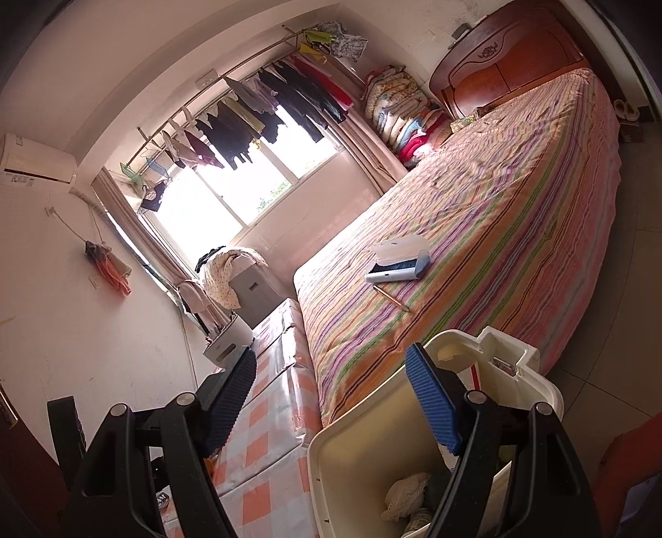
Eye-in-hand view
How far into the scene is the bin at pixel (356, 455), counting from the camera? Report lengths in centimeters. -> 25.1
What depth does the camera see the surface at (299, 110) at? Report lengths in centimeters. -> 208.2
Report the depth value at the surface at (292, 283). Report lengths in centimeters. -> 287.8
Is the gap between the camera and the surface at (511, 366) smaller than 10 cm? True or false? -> False.
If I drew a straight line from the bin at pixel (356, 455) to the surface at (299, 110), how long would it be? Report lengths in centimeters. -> 265.4
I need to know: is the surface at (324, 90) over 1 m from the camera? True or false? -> True.
